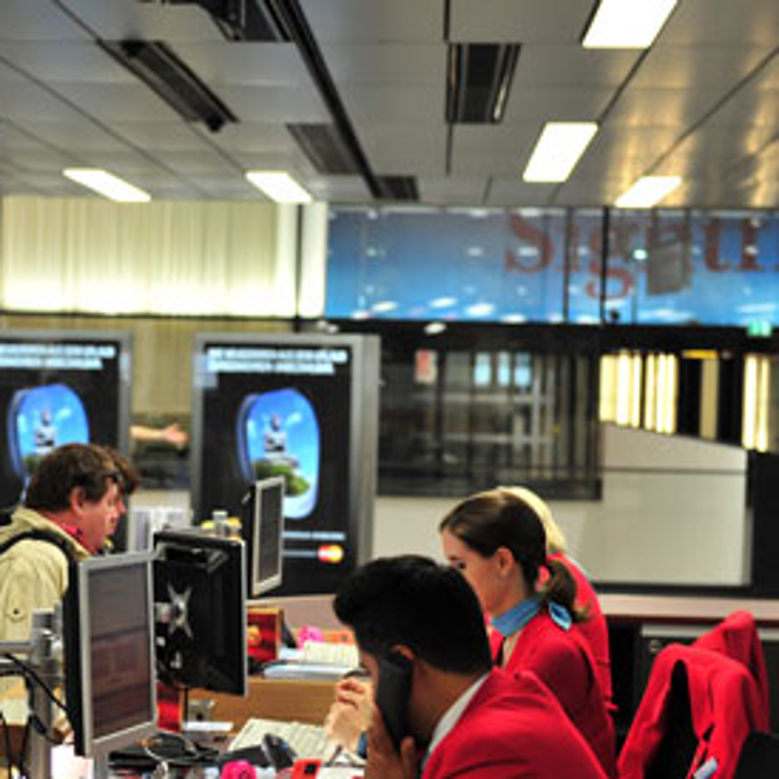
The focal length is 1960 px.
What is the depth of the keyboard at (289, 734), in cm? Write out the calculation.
Opposite edges: (231, 737), (335, 748)
Actual size ≈ 27.5 cm
Size in pixels = √((335 − 231)² + (748 − 737)²) = 105 px
Distance from the camera = focal length × actual size ÷ size in pixels = 1960 × 27.5 ÷ 105 = 513.3 cm
